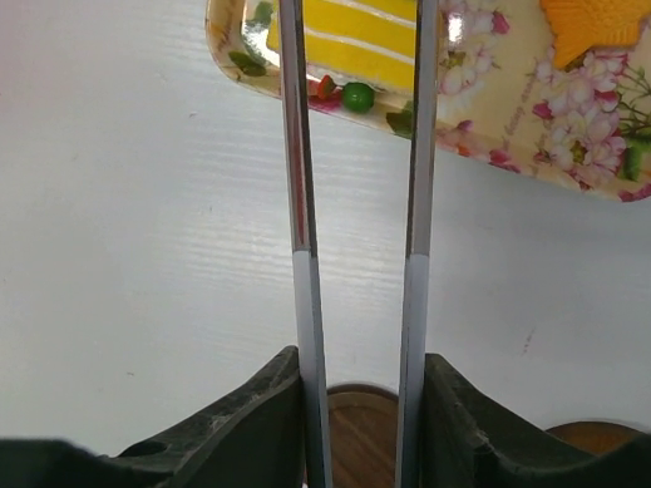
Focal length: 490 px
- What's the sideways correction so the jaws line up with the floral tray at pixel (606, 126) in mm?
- 106 millimetres to the right
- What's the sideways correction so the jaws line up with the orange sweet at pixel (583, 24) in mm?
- 86 millimetres to the right
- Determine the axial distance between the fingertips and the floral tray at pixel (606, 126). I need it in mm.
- around 114 millimetres
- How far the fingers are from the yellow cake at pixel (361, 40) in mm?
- around 127 millimetres
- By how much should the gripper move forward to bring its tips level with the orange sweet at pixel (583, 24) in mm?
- around 124 millimetres
